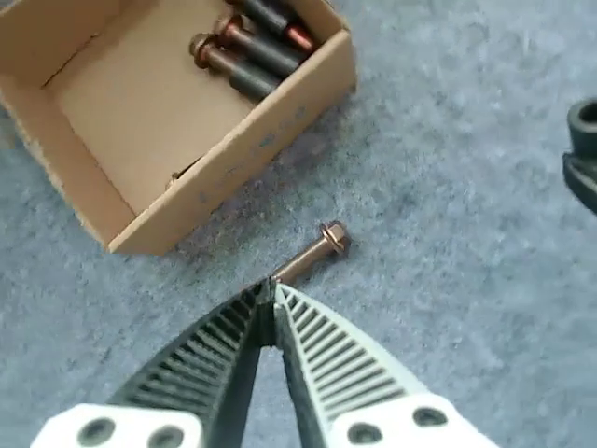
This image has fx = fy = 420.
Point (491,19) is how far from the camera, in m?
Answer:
approx. 0.231 m
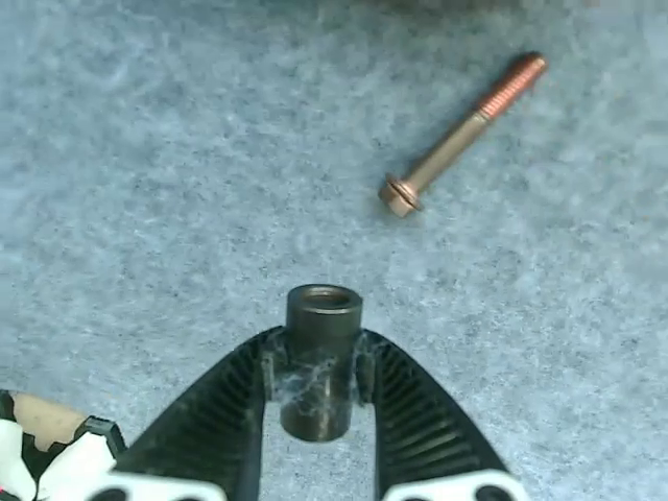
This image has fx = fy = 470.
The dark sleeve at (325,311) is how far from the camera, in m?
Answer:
approx. 0.105 m
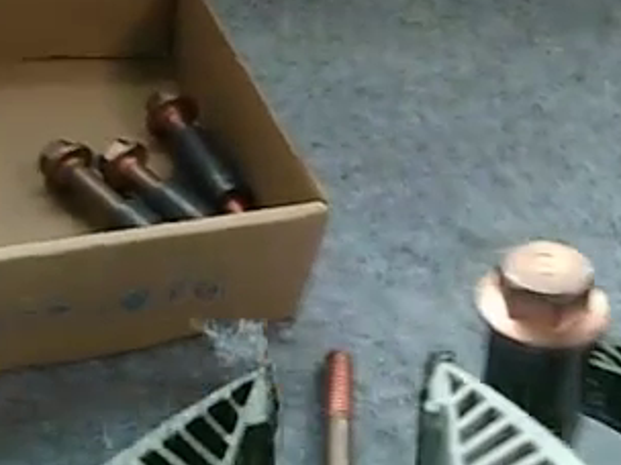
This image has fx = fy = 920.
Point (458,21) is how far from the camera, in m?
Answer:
approx. 0.477 m
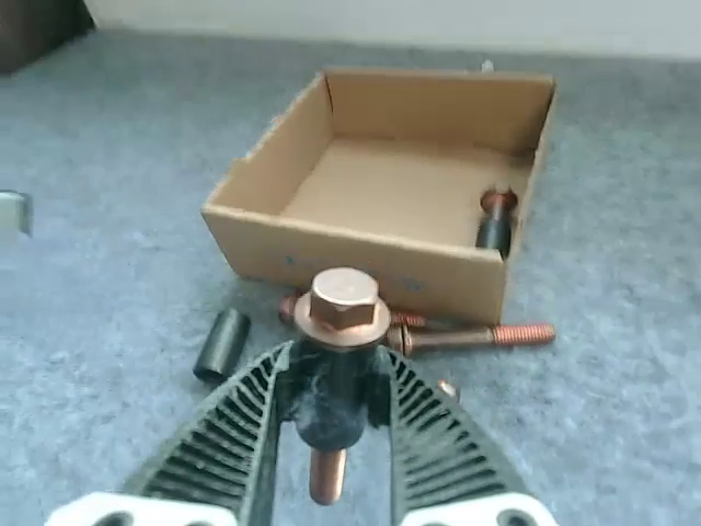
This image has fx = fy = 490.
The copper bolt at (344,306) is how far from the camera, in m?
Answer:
approx. 0.104 m
